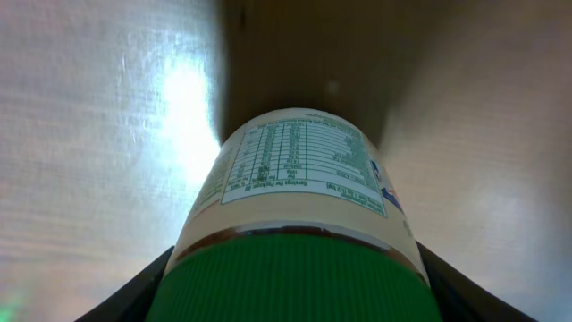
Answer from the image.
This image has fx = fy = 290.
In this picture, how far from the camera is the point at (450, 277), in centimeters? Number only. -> 6.5
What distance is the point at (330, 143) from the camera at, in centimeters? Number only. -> 8.4
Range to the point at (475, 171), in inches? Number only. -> 5.3
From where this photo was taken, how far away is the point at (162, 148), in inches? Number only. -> 4.7
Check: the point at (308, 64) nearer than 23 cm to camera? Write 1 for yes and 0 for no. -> 1
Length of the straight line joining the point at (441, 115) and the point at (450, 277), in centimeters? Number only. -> 7.2
